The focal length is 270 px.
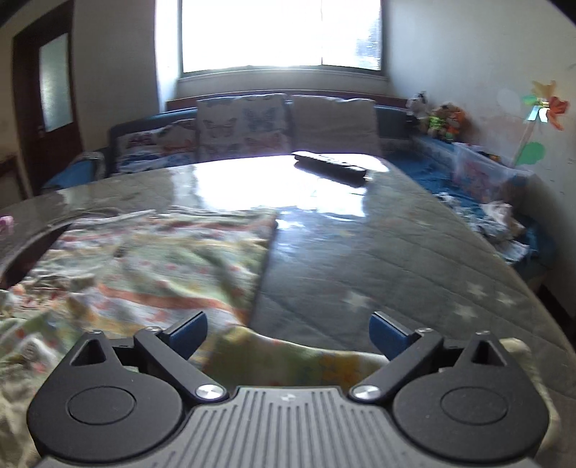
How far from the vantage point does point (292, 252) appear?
271 millimetres

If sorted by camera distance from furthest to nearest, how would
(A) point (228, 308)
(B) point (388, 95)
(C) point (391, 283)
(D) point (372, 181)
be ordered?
(B) point (388, 95)
(D) point (372, 181)
(C) point (391, 283)
(A) point (228, 308)

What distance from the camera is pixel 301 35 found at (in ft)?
6.579

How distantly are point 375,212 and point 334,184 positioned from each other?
0.108m

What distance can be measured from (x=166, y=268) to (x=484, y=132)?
5.904 feet

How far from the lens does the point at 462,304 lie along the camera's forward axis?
0.202m

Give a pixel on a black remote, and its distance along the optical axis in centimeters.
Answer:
(329, 165), 47.5 centimeters

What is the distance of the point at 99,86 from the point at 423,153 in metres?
2.500

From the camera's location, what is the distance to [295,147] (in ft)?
5.512

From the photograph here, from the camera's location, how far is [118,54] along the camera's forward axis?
1.302 metres

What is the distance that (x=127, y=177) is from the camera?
51.0 cm

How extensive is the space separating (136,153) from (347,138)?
56.07 inches

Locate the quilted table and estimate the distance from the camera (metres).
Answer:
[378, 260], 0.259 metres

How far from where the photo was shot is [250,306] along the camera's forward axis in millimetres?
210

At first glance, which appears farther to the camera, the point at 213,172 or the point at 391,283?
the point at 213,172

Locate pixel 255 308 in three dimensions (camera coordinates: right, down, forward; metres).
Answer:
(-0.026, 0.047, 0.209)

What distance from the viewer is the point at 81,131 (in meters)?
1.551

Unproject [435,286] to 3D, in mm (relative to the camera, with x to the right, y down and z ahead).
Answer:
(138, 35, 223)

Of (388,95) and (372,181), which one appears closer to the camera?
(372,181)
